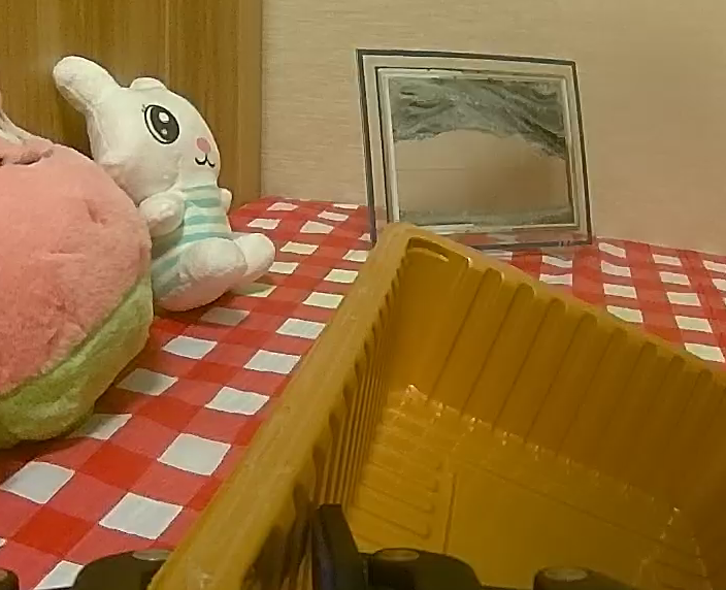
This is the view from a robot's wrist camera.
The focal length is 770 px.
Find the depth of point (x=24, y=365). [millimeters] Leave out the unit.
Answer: 314
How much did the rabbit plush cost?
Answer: Can't tell from the photo.
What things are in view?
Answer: Yellow bin, rabbit plush, pink and green plush, framed picture, checkered cloth, black gripper parts.
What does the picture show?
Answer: A yellow plastic bin sits on a red and white checkered cloth, with a white rabbit plush, a pink and green plush, and a framed sand-art-like picture behind it.
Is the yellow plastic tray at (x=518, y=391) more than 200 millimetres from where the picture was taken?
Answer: yes
